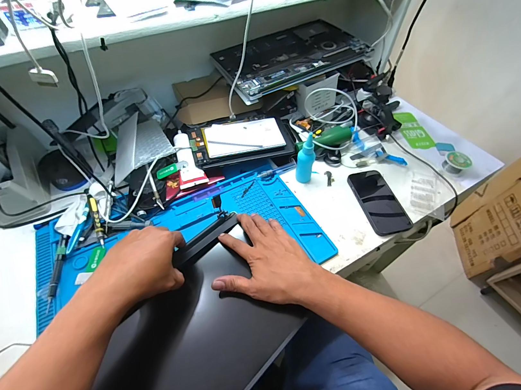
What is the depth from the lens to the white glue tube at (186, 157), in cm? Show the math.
Edges: (179, 130), (194, 186)
Real size across the line of sight ≈ 12.8 cm
Size in pixels = √((194 − 179)² + (186 − 130)²) = 58 px
Focal length ≈ 250 px
Depth = focal length × real size / size in pixels = 250 × 12.8 / 58 = 55.2 cm
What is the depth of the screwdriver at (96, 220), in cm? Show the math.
Edges: (90, 194), (103, 247)
Real size across the line of sight ≈ 10.4 cm
Size in pixels = √((103 − 90)² + (247 − 194)²) = 55 px
Depth = focal length × real size / size in pixels = 250 × 10.4 / 55 = 47.3 cm
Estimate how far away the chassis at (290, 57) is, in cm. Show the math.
Edges: (228, 81), (348, 32)
Real size across the line of sight ≈ 33.1 cm
Size in pixels = √((348 − 228)² + (81 − 32)²) = 130 px
Depth = focal length × real size / size in pixels = 250 × 33.1 / 130 = 63.7 cm
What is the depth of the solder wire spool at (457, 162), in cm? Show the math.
Edges: (441, 163), (472, 163)
Real size across the line of sight ≈ 6.9 cm
Size in pixels = 472 − 441 = 31 px
Depth = focal length × real size / size in pixels = 250 × 6.9 / 31 = 55.6 cm
